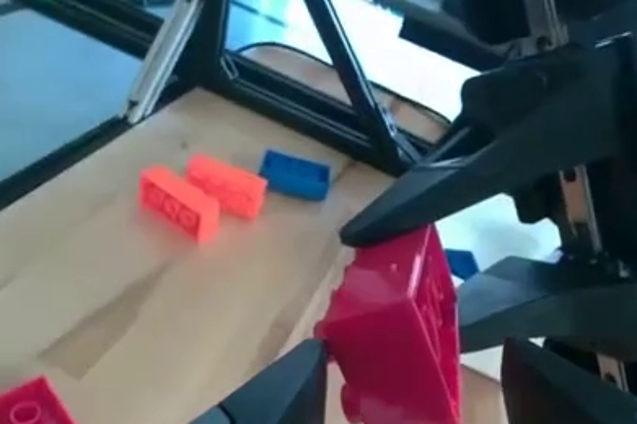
Query: From the tips of the fingers, how far is it to the red block at (386,330) in cm?
Result: 1.0 centimetres
Query: left/right distance from the fingertips to the blue block at (297,176)
Answer in cm.
Result: left by 7.8 centimetres
Query: Under 90 centimetres from my fingertips to the orange block at (170,196)?
Result: yep
Query: how far do the fingers have to go forward to get to the blue block at (297,176)
Answer in cm.
Result: 39.0 centimetres
